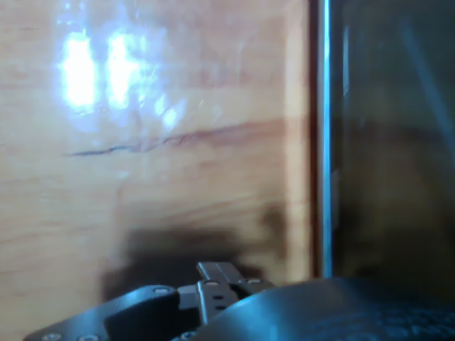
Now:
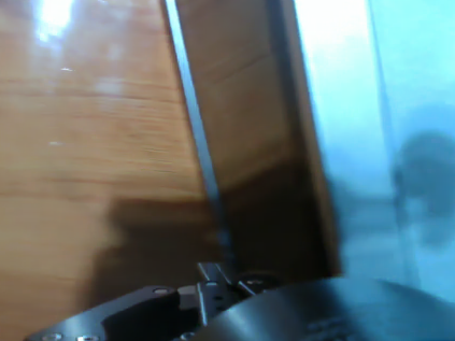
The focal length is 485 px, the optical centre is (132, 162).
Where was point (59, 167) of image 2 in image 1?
[283, 284]
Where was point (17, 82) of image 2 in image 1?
[229, 207]
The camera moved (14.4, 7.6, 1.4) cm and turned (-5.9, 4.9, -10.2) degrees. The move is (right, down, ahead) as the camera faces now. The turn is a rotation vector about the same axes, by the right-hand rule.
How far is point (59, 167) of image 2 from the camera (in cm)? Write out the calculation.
Same point in image 1: (283, 284)
Lens distortion: small
With the camera's turn undone = (283, 284) rotated by (5.9, -4.9, 10.2) degrees = (218, 250)
Shift in x = 218 - 59 = 159 px
Pixels from centre = 218 - 132 = 86 px
Depth = (focal length × move right - pixels from centre × move ahead) / shift = (485 × 14.4 - 86 × 1.4) / 159 = (6984 - 120.4) / 159 = 6863.6 / 159 = 43.2 cm
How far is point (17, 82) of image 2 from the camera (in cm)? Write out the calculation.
Same point in image 1: (229, 207)
Lens distortion: small
With the camera's turn undone = (229, 207) rotated by (5.9, -4.9, 10.2) degrees = (181, 169)
Shift in x = 181 - 17 = 164 px
Pixels from centre = 181 - 132 = 49 px
Depth = (focal length × move right - pixels from centre × move ahead) / shift = (485 × 14.4 - 49 × 1.4) / 164 = (6984 - 68.6) / 164 = 6915.4 / 164 = 42.2 cm
